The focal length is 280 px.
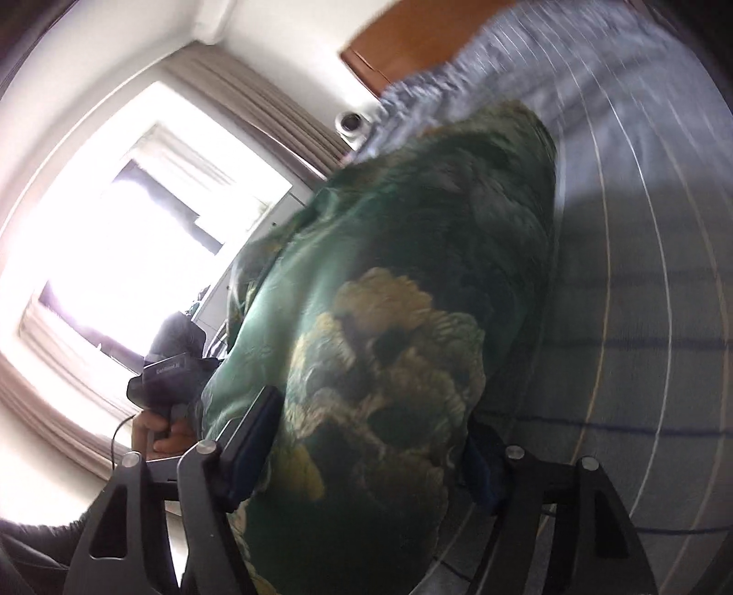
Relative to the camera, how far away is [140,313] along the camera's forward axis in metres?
2.16

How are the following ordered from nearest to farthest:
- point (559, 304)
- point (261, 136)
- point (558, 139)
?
point (559, 304), point (558, 139), point (261, 136)

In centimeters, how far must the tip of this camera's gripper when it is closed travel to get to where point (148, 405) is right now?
23.0

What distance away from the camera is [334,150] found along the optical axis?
2.11m

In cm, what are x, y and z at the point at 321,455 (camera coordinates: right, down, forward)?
(-1.2, 4.1, 7.5)

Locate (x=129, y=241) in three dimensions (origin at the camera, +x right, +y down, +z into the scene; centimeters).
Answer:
(-230.1, -74.1, 200.7)

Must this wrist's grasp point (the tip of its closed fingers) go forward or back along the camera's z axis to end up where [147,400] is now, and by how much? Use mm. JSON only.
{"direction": "forward", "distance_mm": 76}

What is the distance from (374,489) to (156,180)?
3.23 meters

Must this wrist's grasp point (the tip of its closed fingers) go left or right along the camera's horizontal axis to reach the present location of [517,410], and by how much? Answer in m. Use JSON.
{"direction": "right", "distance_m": 0.085}

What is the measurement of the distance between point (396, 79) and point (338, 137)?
3.229 ft

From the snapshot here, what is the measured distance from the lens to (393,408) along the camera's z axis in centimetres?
7.7

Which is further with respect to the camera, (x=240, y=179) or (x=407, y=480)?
(x=240, y=179)

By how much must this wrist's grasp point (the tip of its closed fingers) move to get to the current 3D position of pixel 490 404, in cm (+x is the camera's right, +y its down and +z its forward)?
(7.5, 1.5, 1.8)

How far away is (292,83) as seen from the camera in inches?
66.40

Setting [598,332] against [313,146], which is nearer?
[598,332]

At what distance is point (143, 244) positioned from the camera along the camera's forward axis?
6.917 ft

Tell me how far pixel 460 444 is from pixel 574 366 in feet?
0.32

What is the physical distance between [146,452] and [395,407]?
285 mm

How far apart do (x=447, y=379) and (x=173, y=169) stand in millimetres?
3156

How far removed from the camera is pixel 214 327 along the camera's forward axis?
1.91 metres

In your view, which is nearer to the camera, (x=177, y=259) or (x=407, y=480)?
(x=407, y=480)

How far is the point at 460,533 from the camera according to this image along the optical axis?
4.19 inches

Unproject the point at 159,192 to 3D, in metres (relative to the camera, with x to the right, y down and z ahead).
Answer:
(-2.054, -1.269, 2.106)

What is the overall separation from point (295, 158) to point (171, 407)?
2257 millimetres

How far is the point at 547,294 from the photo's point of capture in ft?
0.53

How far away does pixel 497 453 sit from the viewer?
7.0 cm

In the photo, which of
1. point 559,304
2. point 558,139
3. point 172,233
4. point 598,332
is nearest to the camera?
point 598,332
